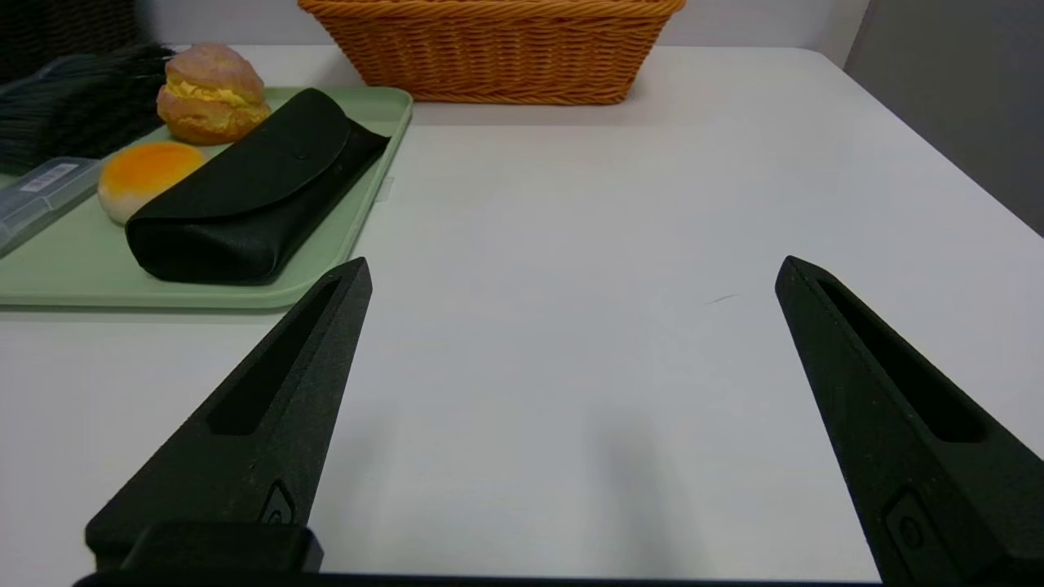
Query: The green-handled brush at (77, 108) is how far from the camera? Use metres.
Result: About 0.354 metres from the camera.
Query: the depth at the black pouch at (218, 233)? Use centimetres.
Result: The black pouch at (218, 233) sits about 26.0 centimetres away.
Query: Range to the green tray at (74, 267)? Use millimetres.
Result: Around 281 millimetres.
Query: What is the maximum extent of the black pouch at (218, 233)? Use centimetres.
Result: I'd put the black pouch at (218, 233) at 15.6 centimetres.
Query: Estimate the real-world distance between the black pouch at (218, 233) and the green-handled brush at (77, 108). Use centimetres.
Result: Estimated: 20.2 centimetres.
